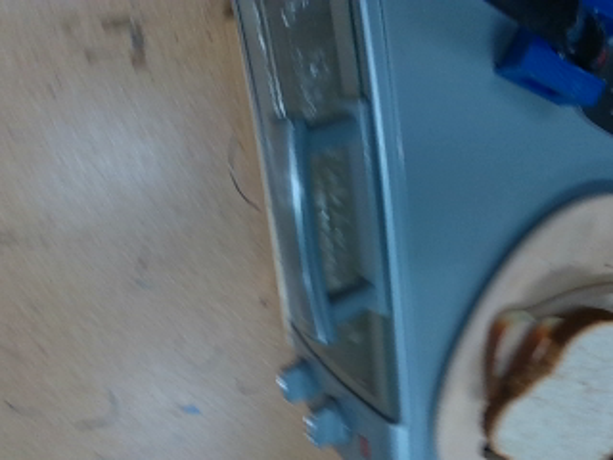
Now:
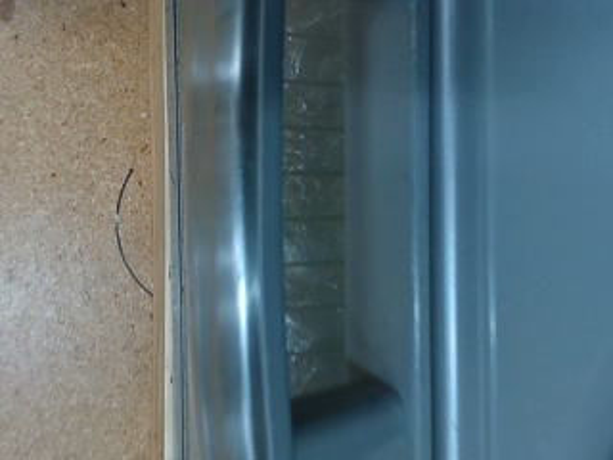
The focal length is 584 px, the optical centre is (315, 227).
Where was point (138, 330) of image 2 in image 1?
[254, 230]
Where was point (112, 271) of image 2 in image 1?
[232, 199]
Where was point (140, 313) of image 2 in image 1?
[253, 219]
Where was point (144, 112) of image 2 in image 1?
[233, 96]
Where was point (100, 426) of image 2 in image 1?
[243, 286]
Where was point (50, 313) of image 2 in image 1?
[203, 228]
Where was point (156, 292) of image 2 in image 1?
[260, 207]
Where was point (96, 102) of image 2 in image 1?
[203, 97]
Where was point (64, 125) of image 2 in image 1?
[187, 116]
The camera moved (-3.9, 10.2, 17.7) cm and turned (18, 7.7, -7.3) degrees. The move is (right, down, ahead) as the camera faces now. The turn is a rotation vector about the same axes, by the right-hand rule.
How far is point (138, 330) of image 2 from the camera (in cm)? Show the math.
Same point in image 1: (254, 230)
Lens distortion: small
Without the rotation = (254, 230) rotated by (-18, -7.7, 7.3) degrees = (155, 408)
Disparity in y = 408 − 330 = 78 px
Pixels from centre = 408 − 227 = 181 px
Depth = (focal length × move down − pixels from centre × move ahead) / disparity = (584 × 10.2 − 181 × 17.7) / 78 = (5956.8 − 3203.7) / 78 = 2753.1 / 78 = 35.3 cm
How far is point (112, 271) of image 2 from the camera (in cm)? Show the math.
Same point in image 1: (232, 199)
Lens distortion: small
Without the rotation = (232, 199) rotated by (-18, -7.7, 7.3) degrees = (138, 371)
Disparity in y = 371 − 271 = 100 px
Pixels from centre = 371 − 227 = 144 px
Depth = (focal length × move down − pixels from centre × move ahead) / disparity = (584 × 10.2 − 144 × 17.7) / 100 = (5956.8 − 2548.8) / 100 = 3408 / 100 = 34.1 cm
